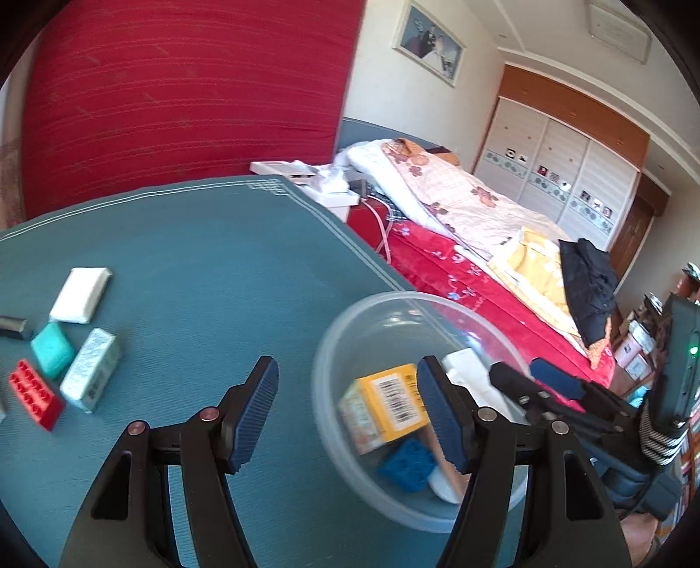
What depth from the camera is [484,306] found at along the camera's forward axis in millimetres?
1121

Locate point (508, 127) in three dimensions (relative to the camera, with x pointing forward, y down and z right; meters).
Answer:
(2.740, -2.322, 2.326)

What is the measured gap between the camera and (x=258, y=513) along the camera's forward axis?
121mm

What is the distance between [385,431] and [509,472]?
97mm

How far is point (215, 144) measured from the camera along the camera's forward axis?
3.187 feet

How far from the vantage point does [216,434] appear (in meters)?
0.066

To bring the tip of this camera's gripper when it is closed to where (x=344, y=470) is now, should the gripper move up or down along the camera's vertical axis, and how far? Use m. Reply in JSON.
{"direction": "down", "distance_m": 0.064}

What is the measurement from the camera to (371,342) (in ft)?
0.787

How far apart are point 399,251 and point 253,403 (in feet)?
4.490

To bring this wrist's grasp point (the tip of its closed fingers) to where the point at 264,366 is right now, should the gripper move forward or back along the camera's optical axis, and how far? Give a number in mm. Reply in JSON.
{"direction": "back", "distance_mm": 30}

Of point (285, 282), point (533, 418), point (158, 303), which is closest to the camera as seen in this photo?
point (533, 418)

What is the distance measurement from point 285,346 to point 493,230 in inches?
51.40

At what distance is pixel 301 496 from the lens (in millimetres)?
138

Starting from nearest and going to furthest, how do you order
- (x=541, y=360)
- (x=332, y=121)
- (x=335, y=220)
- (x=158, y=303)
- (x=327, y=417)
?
(x=327, y=417)
(x=541, y=360)
(x=158, y=303)
(x=335, y=220)
(x=332, y=121)

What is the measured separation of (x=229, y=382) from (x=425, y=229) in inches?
52.05

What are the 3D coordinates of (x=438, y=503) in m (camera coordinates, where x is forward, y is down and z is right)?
(0.141, 0.154, 0.069)

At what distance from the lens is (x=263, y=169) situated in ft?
3.433

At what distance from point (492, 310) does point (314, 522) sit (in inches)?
47.10

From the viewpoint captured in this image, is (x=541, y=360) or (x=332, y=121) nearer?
(x=541, y=360)

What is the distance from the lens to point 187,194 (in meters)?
0.396

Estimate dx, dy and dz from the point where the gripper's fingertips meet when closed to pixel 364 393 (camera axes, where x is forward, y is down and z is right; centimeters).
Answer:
(2.0, 2.5, 1.2)

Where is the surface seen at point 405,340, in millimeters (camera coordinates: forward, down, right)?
(258, 48, 61)

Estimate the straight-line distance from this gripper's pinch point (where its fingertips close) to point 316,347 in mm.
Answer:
111

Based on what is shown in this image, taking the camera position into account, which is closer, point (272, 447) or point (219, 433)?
point (219, 433)

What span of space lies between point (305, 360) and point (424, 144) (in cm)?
271.8

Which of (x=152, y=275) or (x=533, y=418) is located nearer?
(x=533, y=418)

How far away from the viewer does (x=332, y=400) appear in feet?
0.542
